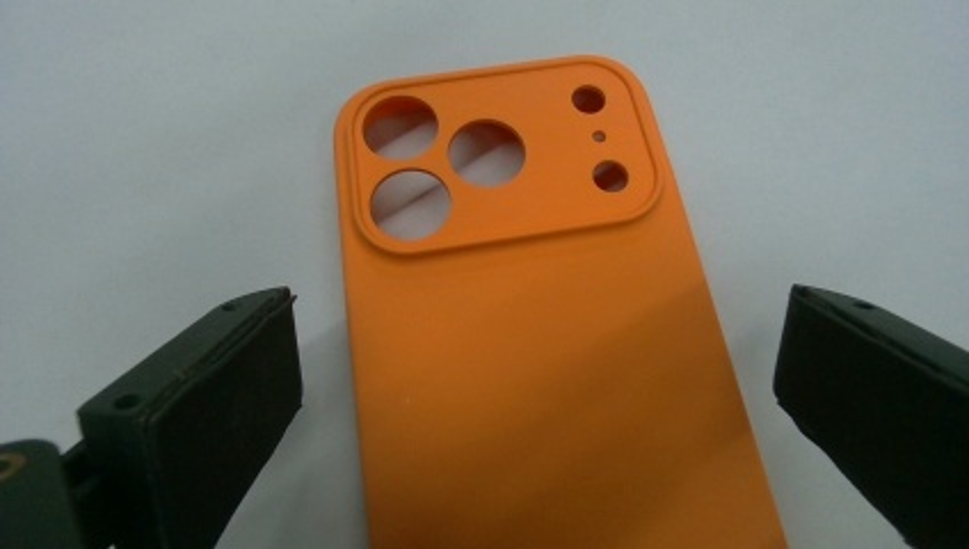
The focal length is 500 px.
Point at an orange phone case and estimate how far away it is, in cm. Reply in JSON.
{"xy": [549, 332], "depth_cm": 10.0}
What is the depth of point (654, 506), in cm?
9.1
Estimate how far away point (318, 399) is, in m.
0.107
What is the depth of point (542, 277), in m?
0.104
